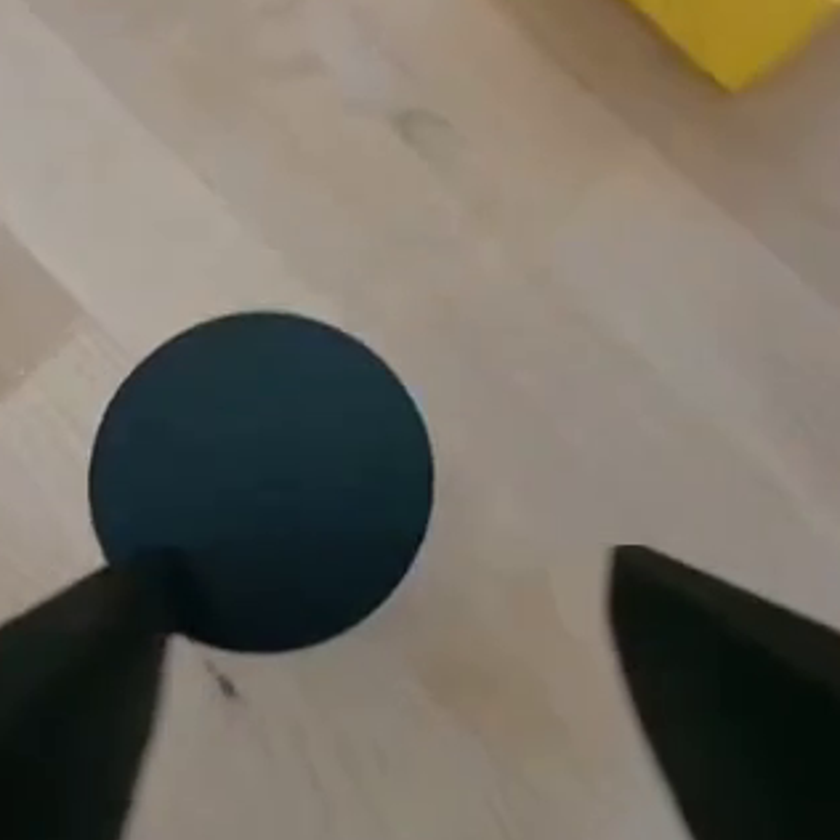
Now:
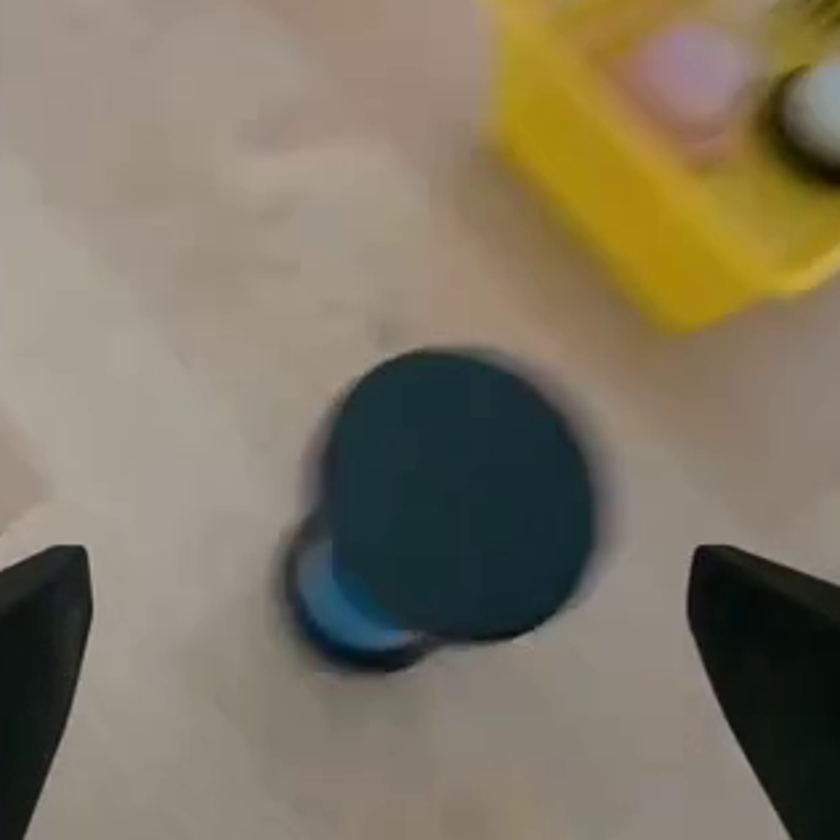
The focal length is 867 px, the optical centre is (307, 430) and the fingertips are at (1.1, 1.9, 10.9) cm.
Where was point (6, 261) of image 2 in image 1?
[7, 92]
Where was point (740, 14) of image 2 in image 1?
out of view
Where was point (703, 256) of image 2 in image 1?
out of view
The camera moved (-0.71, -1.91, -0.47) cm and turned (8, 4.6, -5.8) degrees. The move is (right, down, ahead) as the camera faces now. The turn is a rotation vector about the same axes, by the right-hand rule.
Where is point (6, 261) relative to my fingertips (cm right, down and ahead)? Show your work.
Match in image 1: (7, 92)
Lens distortion: small
Without the rotation = (7, 92) rotated by (-8, -4.6, 5.8) degrees = (-28, 186)
Parallax in y = 186 − 261 = -75 px
Pixels from centre = 186 − 430 = -244 px
Depth = (focal length × move down − pixels from centre × move ahead) / parallax = (867 × (-1.91) − (-244) × (-0.47)) / (-75) = (-1655.97 − 114.68) / (-75) = -1770.65 / (-75) = 23.6 cm
Right of the camera = (x − centre x) × depth / focal length = (6 − 307) × 23.6 / 867 = -8.2 cm
Down from the camera = (y − centre y) × depth / focal length = (261 − 430) × 23.6 / 867 = -4.6 cm
Offset = (right, down, depth) − fingertips = (-8.2, -4.6, 23.6) − (1.1, 1.9, 10.9) = (-9.3, -6.5, 12.7) cm
Between the fingers? no
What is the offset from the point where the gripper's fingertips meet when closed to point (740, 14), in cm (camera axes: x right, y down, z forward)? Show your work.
Match in image 1: out of view, so can't triangulate
Estimated depth ≈ 28.2 cm
Right of the camera ≈ 14.2 cm
Down from the camera ≈ -13.7 cm
Offset = (right, down, depth) − fingertips = (14.2, -13.7, 28.2) − (1.1, 1.9, 10.9) = (13.1, -15.6, 17.3) cm
Between the fingers? no
